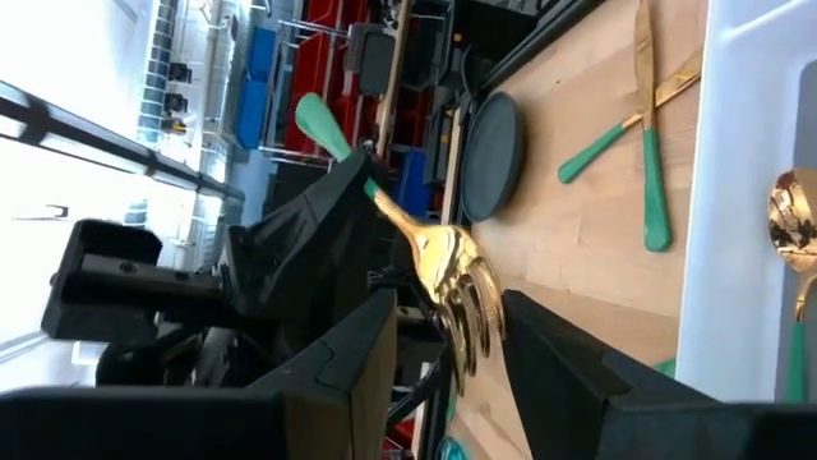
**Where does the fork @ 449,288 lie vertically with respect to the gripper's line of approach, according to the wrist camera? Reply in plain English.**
The up/down move of the end effector in its own frame that lines it up with the fork @ 449,288 is 0.1 in up.

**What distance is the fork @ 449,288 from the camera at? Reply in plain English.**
The fork @ 449,288 appears at a camera distance of 4.4 in.

